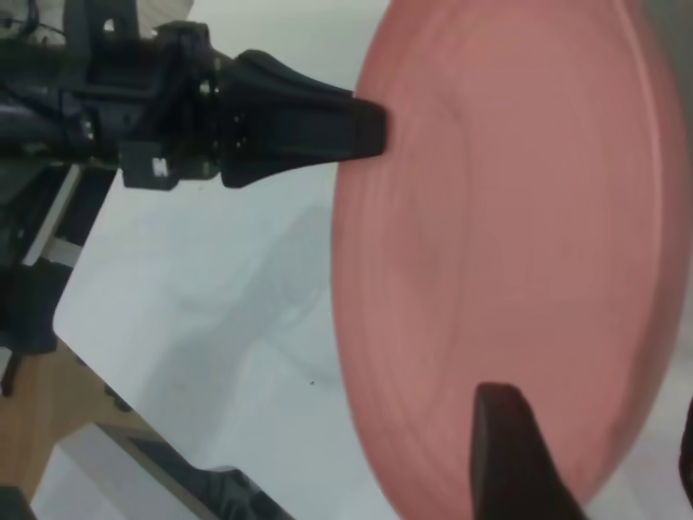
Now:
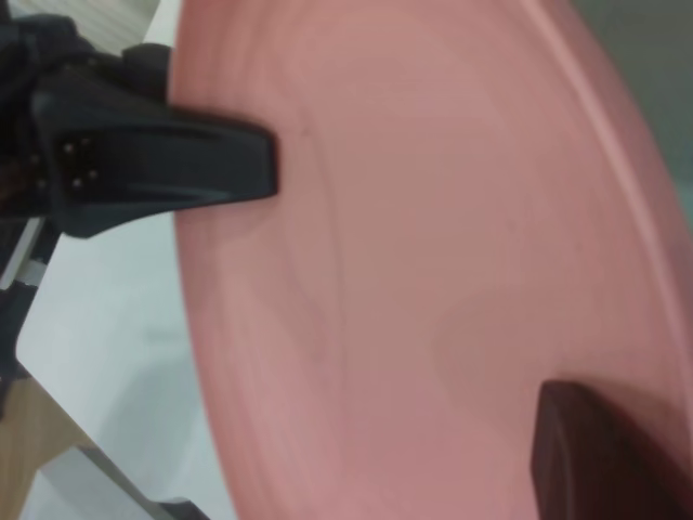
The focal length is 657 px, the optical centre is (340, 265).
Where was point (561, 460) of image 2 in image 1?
on the gripper
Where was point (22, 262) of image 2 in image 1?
[48, 240]
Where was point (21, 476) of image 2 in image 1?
[30, 451]
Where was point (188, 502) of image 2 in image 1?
[236, 470]
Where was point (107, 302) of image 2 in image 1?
[148, 280]
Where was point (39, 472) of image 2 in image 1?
[57, 447]
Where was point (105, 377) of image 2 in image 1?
[147, 352]
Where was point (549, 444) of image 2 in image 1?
on the gripper
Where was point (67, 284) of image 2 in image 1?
[105, 262]
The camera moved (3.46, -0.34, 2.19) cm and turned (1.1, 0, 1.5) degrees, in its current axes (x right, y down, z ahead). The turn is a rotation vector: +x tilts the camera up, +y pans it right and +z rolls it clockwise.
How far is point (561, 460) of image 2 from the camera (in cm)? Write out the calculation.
Same point in image 1: it moves with the camera, so can't triangulate
Depth ≈ 10.4 cm
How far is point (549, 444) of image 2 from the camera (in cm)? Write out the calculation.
Same point in image 1: it moves with the camera, so can't triangulate
Depth ≈ 11.5 cm
